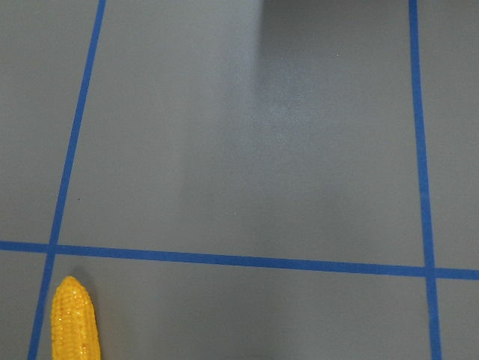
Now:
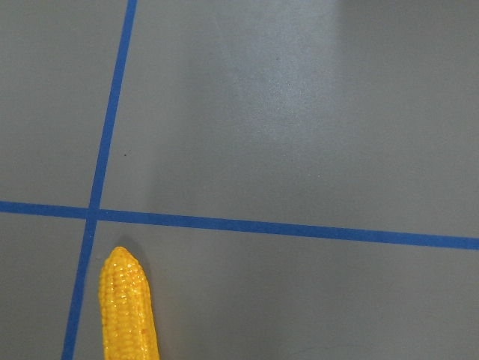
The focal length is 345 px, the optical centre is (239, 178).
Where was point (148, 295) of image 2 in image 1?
[92, 316]
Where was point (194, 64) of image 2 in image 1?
[136, 122]
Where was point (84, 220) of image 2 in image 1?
[45, 254]
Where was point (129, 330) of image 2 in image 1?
[72, 344]
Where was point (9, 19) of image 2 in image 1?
out of view
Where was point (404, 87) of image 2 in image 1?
[307, 136]
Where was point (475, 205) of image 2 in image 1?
[363, 235]
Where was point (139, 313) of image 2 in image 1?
[80, 330]
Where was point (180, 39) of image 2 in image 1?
[125, 101]
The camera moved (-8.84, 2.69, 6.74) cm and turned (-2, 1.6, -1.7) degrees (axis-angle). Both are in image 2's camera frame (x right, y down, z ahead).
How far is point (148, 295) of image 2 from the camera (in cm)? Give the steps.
Match in image 1: (92, 316)
Lens distortion: small
Corrected for the turn = (92, 316) rotated by (2, -1.6, 1.7) degrees = (79, 299)
Shift in x = 79 - 148 = -69 px
Pixels from centre = 79 - 239 = -160 px
Depth = (focal length · move right - pixels from centre · move ahead) / shift = (345 · (-8.84) - (-160) · 6.74) / (-69) = (-3049.8 - (-1078.4)) / (-69) = -1971.4 / (-69) = 28.6 cm
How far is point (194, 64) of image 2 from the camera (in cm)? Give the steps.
Match in image 1: (136, 122)
Lens distortion: small
Corrected for the turn = (136, 122) rotated by (2, -1.6, 1.7) degrees = (127, 106)
Shift in x = 127 - 194 = -67 px
Pixels from centre = 127 - 239 = -112 px
Depth = (focal length · move right - pixels from centre · move ahead) / shift = (345 · (-8.84) - (-112) · 6.74) / (-67) = (-3049.8 - (-754.88)) / (-67) = -2294.92 / (-67) = 34.3 cm
